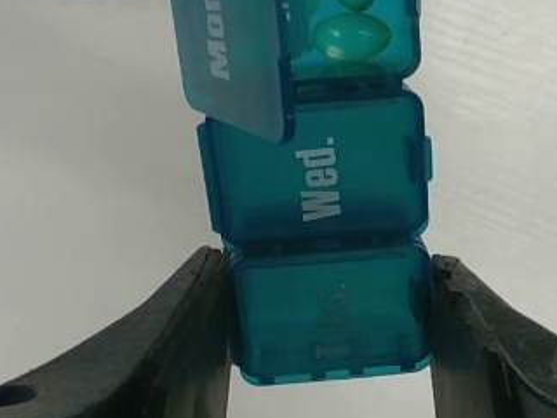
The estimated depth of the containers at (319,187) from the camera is 12.1 cm.
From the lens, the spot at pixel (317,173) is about 12.0 cm away.
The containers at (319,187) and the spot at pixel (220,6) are 3.5 cm apart.
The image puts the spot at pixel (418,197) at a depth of 12.1 cm.
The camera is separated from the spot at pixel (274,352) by 13.4 cm.
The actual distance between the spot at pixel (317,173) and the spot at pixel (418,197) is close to 1.9 cm.
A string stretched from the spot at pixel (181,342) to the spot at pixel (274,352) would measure 4.1 cm.
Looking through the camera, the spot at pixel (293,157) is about 11.9 cm away.
